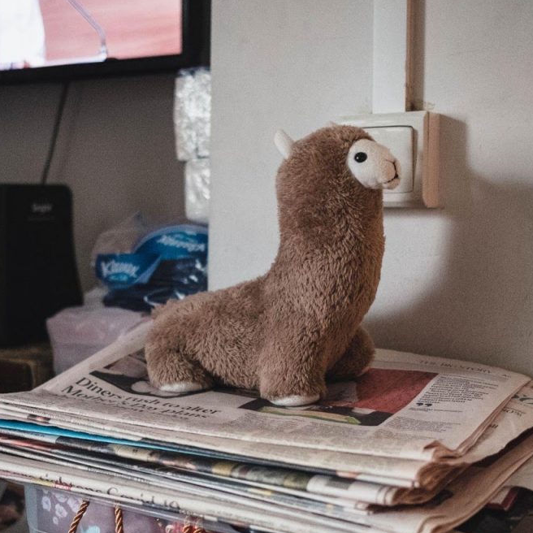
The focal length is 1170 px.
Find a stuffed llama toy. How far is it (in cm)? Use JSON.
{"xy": [294, 288], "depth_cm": 80.1}
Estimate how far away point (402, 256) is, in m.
0.948
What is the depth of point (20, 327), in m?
1.468
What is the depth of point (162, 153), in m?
1.640
